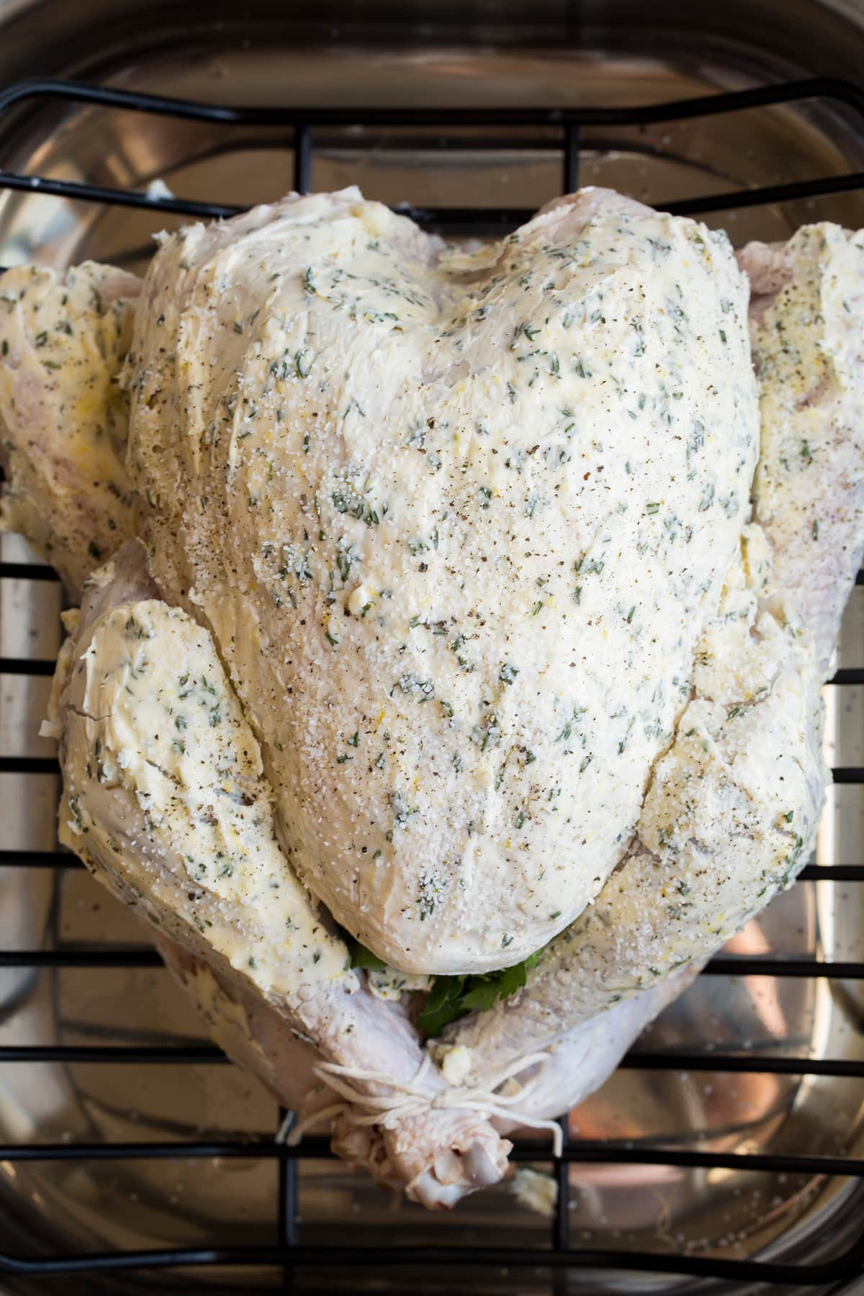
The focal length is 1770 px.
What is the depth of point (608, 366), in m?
0.617
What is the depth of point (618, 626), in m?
0.621
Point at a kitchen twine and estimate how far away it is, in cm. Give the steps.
Pixel: (419, 1099)
Endpoints: (289, 1112), (535, 1086)
Span in pixels = √((535 - 289)² + (1112 - 1086)²) = 247 px
Physical span ≈ 9.5 cm
Distance from the camera = focal length · physical span / span in pixels = 1770 · 9.5 / 247 = 68.1 cm
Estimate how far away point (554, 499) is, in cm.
61.3
